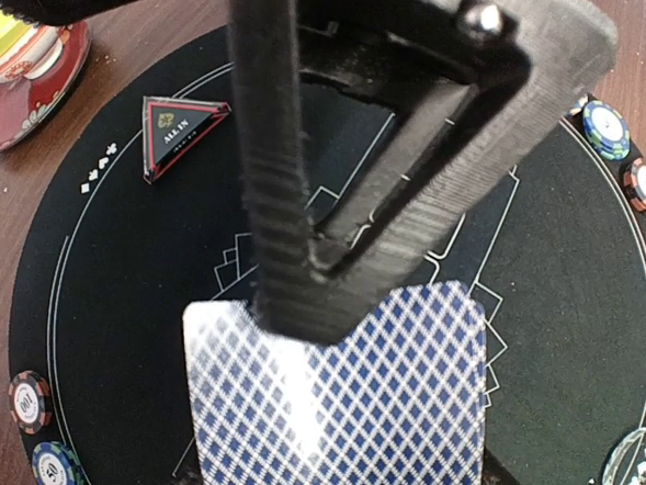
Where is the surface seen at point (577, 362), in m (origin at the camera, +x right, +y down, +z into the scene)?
(0.141, 0.066, 0.163)

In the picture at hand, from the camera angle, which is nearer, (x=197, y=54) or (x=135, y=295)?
(x=135, y=295)

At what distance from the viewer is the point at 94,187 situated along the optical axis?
0.22 m

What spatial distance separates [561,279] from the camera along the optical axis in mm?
178

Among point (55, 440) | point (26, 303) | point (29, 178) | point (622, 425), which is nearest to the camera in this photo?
point (622, 425)

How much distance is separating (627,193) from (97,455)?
376 mm

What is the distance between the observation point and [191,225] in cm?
20.4

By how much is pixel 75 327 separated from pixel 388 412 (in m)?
0.21

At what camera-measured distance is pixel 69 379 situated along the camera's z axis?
18.3 cm

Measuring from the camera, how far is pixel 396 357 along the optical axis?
72 mm

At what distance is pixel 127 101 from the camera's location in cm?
23.8

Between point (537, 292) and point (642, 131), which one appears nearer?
point (537, 292)

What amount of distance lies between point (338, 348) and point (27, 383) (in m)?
0.23

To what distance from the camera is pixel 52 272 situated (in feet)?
0.67

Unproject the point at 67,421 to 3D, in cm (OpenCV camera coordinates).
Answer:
(-16.2, 11.0, 17.5)

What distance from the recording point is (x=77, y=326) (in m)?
0.19

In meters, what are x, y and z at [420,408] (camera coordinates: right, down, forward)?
(0.020, 0.034, 0.068)

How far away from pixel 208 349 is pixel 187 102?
200 millimetres

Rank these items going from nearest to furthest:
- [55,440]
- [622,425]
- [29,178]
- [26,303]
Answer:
[622,425] → [55,440] → [26,303] → [29,178]

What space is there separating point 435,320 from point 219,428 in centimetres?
5.0

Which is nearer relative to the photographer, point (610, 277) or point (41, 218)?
point (610, 277)

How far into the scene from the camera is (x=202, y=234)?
0.662ft

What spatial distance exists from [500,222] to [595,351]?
0.10 m
